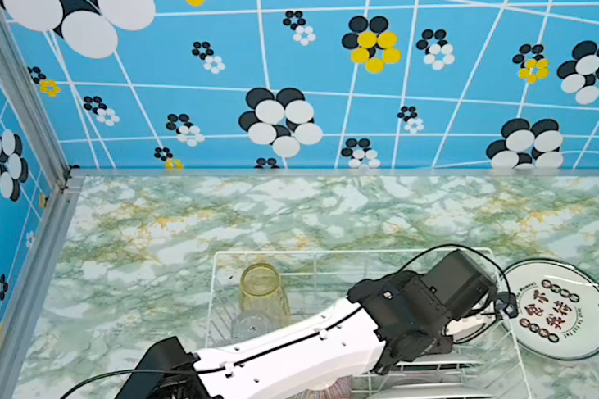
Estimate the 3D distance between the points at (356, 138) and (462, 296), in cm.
63.6
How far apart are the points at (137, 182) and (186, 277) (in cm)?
26.6
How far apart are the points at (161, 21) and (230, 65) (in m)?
0.139
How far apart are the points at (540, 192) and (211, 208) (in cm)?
65.0
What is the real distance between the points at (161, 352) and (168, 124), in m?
0.767
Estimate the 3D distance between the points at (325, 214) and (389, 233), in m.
0.128
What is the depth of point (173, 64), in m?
1.081
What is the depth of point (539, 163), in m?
1.249
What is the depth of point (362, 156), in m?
1.238
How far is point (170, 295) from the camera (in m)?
1.042
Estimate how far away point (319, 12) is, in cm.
100.5
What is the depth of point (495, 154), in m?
1.240
